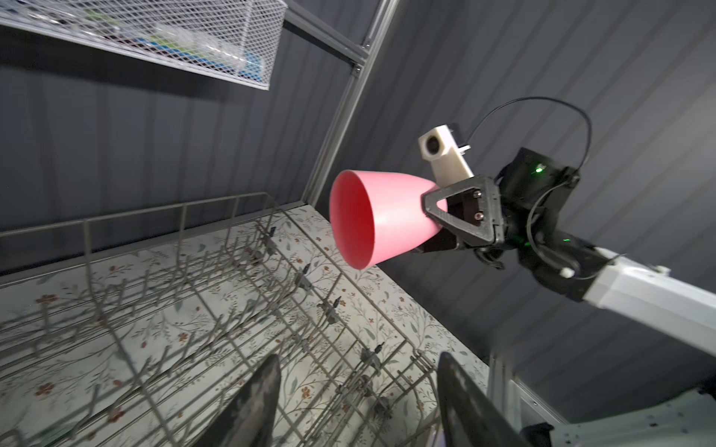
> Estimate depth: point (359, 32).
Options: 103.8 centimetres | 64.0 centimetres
64.0 centimetres
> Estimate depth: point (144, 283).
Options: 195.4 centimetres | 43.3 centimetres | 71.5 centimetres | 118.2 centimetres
43.3 centimetres
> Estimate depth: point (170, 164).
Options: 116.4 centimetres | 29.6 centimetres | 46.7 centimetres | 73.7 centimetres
46.7 centimetres
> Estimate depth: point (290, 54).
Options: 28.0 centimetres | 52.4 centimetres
52.4 centimetres
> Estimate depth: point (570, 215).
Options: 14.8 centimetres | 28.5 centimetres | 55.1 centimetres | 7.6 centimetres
55.1 centimetres
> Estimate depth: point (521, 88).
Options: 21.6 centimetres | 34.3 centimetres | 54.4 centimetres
54.4 centimetres
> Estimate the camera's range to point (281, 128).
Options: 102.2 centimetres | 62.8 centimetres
62.8 centimetres
